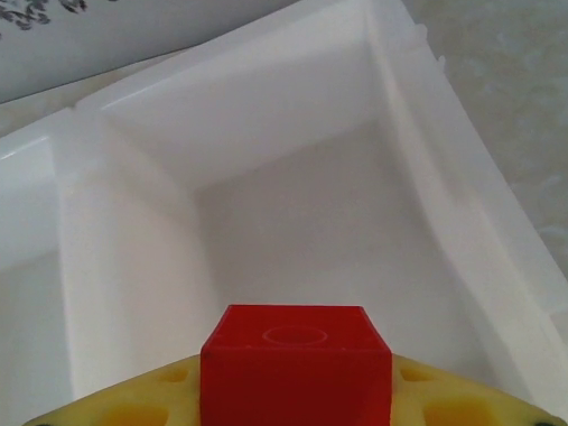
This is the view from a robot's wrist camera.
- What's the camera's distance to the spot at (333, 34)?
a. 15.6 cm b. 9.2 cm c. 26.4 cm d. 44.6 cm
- a
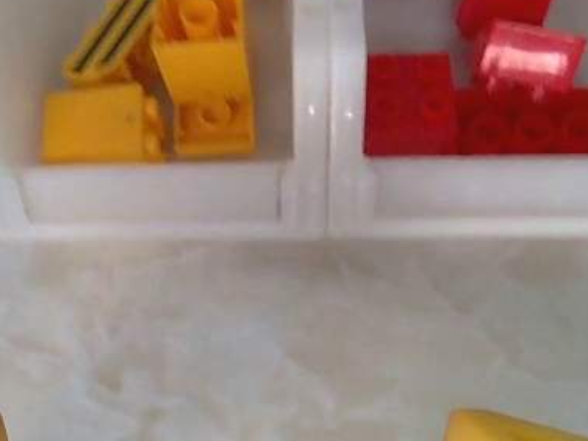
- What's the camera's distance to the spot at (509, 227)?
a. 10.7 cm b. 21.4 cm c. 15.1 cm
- b
